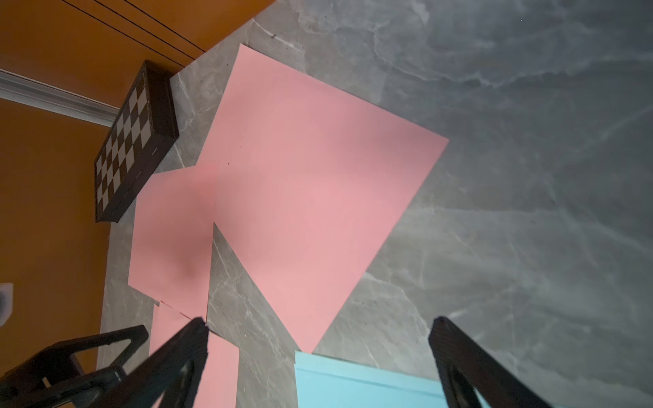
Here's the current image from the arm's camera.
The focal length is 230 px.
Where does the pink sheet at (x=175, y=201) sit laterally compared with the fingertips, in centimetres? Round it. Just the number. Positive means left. 25
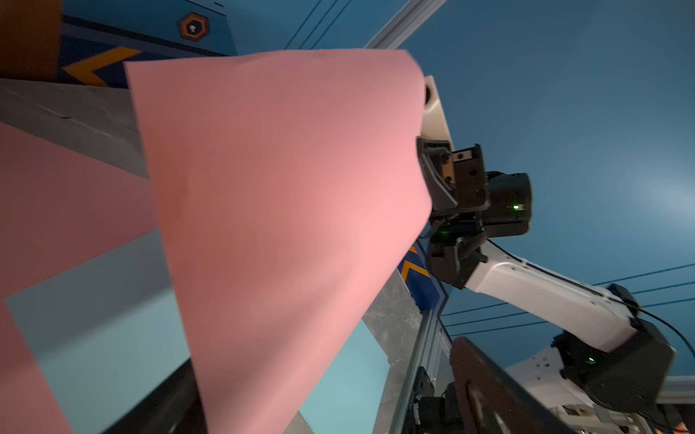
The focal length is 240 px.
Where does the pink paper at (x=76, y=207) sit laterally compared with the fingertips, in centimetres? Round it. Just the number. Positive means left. 29
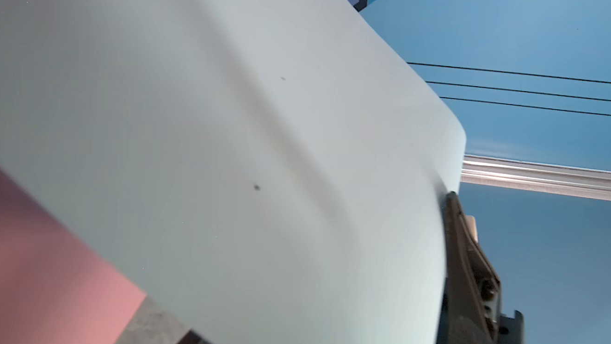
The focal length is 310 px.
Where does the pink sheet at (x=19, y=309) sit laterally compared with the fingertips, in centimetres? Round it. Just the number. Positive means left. 9
